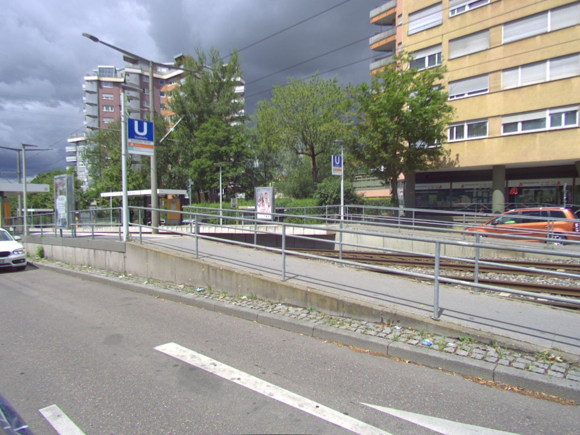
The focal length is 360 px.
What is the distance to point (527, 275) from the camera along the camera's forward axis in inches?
353

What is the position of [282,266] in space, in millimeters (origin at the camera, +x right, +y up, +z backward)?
(-154, -917, -6897)

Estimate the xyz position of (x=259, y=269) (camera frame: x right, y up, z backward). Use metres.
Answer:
(-0.57, -0.92, -6.60)

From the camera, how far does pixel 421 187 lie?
29890mm

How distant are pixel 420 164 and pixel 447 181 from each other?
6291 mm

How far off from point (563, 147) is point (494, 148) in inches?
137

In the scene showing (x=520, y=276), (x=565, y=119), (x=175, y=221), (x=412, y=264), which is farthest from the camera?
(x=175, y=221)

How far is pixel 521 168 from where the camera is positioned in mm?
25946

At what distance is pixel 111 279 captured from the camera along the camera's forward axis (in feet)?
27.8

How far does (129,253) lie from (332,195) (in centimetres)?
2150

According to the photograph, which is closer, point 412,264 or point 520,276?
point 520,276

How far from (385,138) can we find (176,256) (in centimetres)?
1938

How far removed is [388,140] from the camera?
23905 millimetres

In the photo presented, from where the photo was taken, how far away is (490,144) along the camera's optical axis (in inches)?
926

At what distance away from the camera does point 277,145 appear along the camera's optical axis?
111 ft

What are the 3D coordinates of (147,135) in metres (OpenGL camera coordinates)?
(-3.90, 2.19, -9.73)

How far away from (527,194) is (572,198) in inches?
98.8

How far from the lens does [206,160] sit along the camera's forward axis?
159 feet

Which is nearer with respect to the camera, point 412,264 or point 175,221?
point 412,264

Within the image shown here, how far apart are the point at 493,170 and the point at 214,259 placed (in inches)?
1020

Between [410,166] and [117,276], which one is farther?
[410,166]

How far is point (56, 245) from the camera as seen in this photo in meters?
12.7

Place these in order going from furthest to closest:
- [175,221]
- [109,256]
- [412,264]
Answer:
1. [175,221]
2. [412,264]
3. [109,256]
